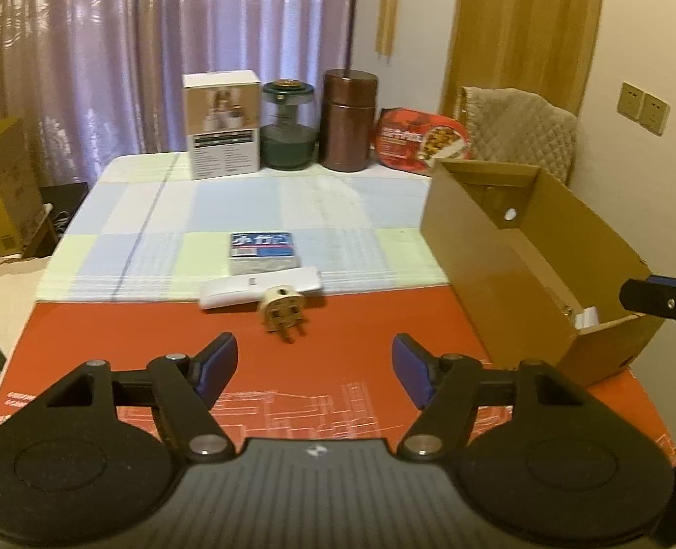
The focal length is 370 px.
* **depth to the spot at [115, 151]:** 138 cm.
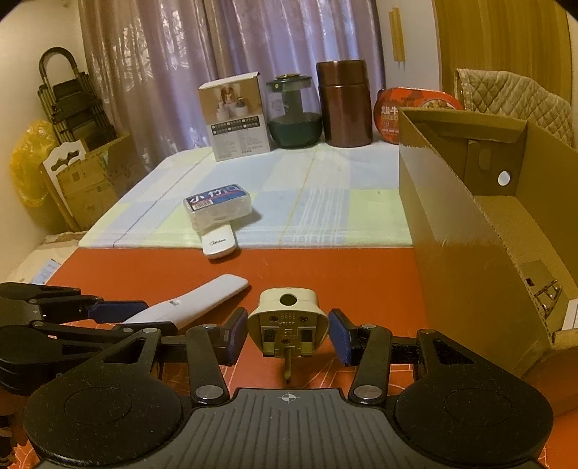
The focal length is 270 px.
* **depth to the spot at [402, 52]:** 71 cm.
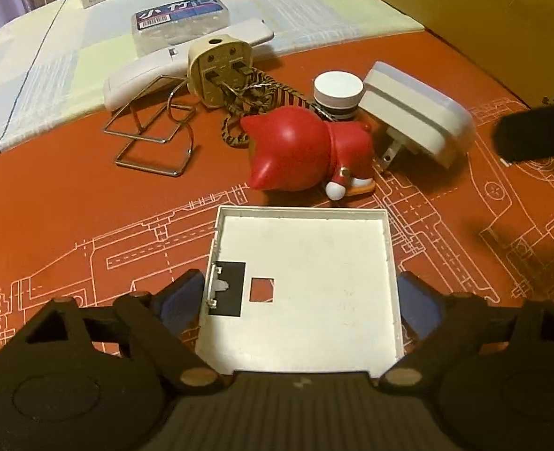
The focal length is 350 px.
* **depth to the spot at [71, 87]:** 28 cm.
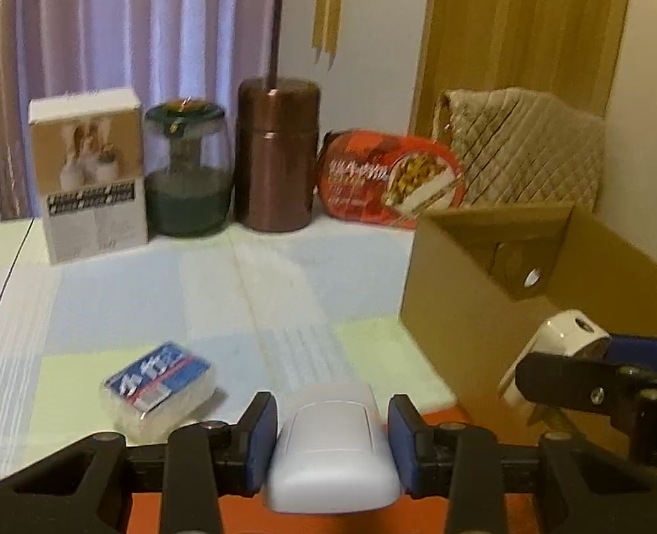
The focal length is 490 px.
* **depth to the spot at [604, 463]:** 8 cm.
